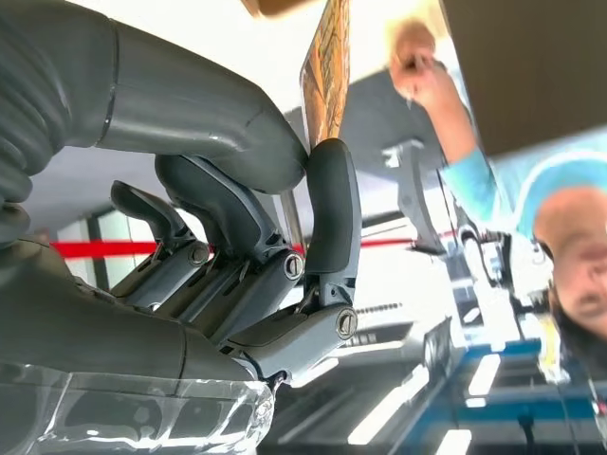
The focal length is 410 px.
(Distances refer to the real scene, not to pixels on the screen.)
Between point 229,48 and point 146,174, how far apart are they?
2771mm

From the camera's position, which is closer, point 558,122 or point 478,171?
point 558,122

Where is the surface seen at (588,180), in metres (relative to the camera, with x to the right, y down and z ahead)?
(0.521, -0.086, 0.729)

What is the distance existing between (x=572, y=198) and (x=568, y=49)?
0.626 meters

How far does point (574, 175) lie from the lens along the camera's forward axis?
739 millimetres

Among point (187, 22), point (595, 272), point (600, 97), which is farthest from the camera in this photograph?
point (595, 272)

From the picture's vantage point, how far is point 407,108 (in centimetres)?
288.8

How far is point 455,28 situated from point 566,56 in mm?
69

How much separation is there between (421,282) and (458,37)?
23.022ft

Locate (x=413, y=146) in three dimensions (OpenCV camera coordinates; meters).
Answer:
(0.984, -0.719, 3.613)

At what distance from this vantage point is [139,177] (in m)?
3.059

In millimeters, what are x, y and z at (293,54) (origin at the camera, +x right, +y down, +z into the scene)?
(-12, -215, 508)

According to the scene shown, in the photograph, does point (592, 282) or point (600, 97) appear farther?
point (592, 282)

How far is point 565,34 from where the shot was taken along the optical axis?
0.747 ft

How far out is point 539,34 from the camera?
0.234 meters

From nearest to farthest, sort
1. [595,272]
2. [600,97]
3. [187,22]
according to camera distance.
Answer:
[600,97]
[187,22]
[595,272]

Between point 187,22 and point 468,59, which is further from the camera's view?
point 187,22

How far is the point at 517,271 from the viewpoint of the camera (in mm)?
1938

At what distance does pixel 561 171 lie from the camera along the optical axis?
0.748 m

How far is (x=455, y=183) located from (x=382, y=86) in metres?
1.775

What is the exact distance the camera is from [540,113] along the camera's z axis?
231mm

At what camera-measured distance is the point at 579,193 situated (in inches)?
29.07

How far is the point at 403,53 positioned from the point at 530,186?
1.436 feet
